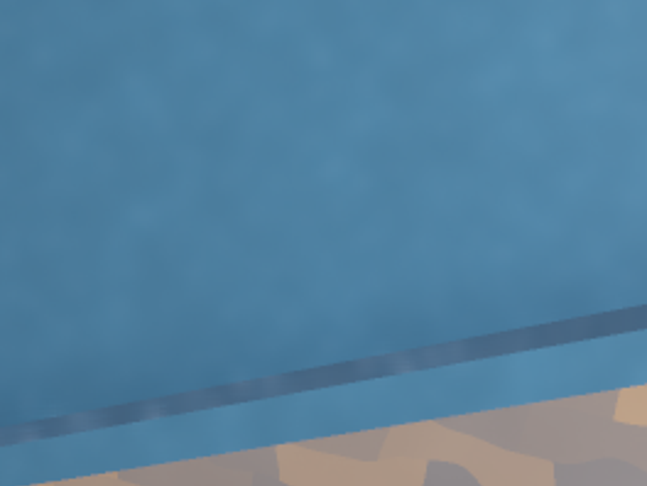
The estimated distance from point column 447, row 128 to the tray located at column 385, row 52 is 15 mm.
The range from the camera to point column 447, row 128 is 118 mm.
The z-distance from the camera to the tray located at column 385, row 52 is 120 mm.
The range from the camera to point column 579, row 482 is 118 mm.
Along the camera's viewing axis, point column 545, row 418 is 119 mm out.
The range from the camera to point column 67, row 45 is 137 mm.
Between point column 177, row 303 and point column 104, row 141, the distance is 30 mm.
